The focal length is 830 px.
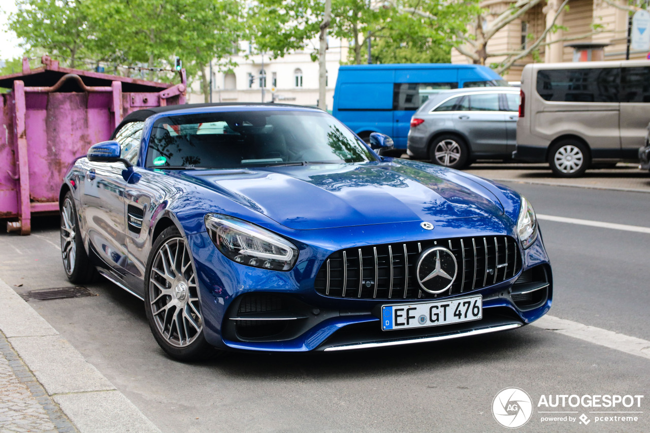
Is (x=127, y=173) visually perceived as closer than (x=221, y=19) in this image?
Yes

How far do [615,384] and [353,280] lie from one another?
129cm

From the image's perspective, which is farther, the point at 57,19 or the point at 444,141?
the point at 57,19

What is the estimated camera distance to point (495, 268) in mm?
4160

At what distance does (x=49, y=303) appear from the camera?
5883 mm

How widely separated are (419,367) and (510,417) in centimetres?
78

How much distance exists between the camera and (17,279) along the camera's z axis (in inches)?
269

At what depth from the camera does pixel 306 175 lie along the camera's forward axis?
4789 mm

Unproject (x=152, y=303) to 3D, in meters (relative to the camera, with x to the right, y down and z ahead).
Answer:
(-0.94, 0.47, 4.50)

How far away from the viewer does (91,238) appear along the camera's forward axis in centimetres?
594

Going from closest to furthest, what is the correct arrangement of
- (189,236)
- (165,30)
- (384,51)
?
(189,236), (165,30), (384,51)

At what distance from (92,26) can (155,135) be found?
49634 millimetres

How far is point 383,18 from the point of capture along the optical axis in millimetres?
35688

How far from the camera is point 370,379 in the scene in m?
3.96

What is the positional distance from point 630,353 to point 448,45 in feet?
110

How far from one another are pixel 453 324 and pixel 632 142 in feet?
39.7

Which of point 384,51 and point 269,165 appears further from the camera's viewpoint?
point 384,51

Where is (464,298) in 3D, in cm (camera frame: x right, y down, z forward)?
(68, 40, 406)

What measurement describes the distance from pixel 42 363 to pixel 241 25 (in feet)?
155

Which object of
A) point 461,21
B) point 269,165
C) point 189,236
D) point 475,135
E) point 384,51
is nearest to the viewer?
point 189,236

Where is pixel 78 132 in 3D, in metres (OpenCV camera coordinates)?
(-3.02, -1.03, 10.17)

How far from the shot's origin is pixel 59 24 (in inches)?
2052

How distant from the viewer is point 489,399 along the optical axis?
143 inches
